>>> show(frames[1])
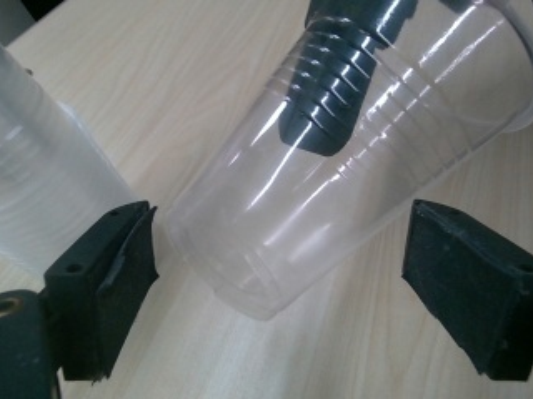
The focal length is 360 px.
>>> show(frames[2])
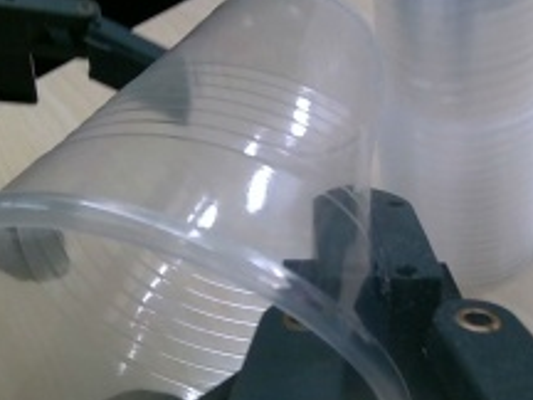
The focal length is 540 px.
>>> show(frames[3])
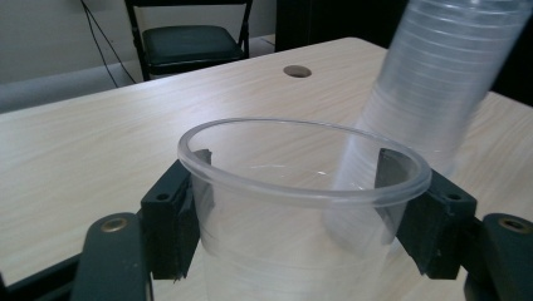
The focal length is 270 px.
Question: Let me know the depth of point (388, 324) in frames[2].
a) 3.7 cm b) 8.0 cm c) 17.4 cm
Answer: b)

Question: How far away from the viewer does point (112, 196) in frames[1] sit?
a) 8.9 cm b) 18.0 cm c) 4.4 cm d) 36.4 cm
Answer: b)

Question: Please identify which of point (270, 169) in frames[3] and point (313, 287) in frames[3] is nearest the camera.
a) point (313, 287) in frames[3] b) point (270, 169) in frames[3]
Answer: a)

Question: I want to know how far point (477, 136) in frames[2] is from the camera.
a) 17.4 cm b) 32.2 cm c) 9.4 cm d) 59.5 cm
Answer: a)

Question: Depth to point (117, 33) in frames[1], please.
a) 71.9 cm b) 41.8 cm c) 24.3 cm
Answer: b)

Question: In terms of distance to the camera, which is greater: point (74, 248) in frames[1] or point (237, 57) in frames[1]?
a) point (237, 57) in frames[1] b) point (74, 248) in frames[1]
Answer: a)

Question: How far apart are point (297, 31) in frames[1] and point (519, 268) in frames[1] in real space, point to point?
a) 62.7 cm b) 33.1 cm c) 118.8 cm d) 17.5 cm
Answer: b)

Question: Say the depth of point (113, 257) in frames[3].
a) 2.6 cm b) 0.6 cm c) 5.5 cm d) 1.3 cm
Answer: c)

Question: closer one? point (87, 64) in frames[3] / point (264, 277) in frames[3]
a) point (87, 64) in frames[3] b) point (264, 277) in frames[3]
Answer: b)

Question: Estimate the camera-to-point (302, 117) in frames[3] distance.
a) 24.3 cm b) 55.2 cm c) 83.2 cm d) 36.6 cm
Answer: d)

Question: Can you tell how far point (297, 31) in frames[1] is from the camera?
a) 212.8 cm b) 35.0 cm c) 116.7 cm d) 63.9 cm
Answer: b)

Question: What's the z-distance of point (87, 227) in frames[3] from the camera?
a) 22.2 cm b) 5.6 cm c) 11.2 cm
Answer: a)

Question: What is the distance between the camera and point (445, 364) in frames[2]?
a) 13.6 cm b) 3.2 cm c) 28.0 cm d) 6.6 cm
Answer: d)

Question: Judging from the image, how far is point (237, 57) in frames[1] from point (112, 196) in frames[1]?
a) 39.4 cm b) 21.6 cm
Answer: b)

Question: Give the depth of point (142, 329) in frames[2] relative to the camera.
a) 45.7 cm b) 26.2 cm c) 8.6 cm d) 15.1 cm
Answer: d)

